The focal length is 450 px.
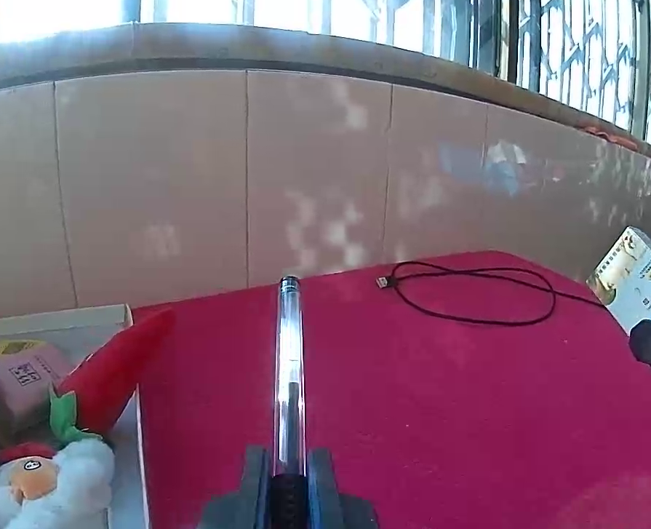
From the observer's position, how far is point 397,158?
22.99 inches

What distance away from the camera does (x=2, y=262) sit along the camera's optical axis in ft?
1.178

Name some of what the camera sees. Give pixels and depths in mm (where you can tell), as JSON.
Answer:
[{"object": "red table", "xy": [475, 430], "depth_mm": 299}, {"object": "white tray", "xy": [137, 430]}, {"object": "pink box", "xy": [26, 383], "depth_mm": 241}, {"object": "printed box", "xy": [649, 284], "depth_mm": 164}, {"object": "plush toy", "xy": [60, 489], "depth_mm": 151}, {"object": "clear pen", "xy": [290, 430]}]

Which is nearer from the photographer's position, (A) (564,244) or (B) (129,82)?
(B) (129,82)

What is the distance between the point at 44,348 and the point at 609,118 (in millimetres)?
1708

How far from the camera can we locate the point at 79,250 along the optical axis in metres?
0.404

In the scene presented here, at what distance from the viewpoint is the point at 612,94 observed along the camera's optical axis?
4.194ft

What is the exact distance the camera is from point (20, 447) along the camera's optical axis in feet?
0.629

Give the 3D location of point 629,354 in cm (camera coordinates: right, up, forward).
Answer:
(34.7, -8.4, 41.5)

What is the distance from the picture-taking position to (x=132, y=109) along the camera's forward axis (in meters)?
0.395

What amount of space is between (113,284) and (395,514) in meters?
0.358

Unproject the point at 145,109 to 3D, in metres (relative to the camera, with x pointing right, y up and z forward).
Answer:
(-0.172, 0.160, 0.402)

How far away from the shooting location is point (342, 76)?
0.510 m

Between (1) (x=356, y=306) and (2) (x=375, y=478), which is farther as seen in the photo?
(1) (x=356, y=306)

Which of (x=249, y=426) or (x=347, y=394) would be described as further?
(x=347, y=394)

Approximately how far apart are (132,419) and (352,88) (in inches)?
17.24

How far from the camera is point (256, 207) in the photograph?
19.62 inches

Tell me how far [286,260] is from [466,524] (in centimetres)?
38.0
